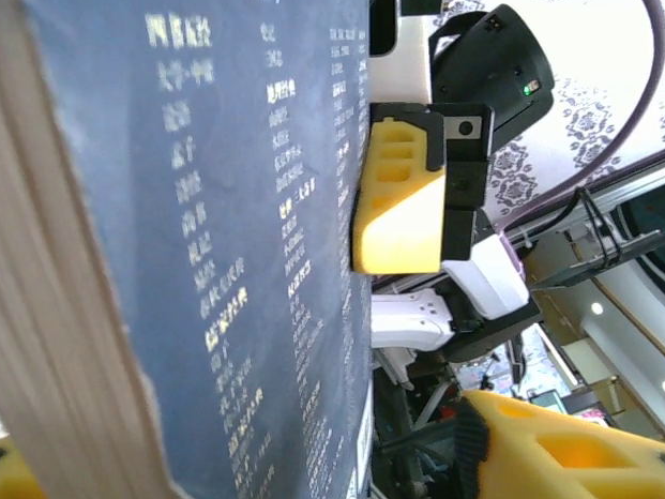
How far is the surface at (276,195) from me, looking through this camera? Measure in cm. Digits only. 7.1
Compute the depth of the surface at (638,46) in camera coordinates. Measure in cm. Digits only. 60.5
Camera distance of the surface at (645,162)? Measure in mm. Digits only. 697
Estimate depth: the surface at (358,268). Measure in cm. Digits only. 12.6
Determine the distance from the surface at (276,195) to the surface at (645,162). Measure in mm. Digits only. 828
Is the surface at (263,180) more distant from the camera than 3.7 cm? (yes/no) Yes.
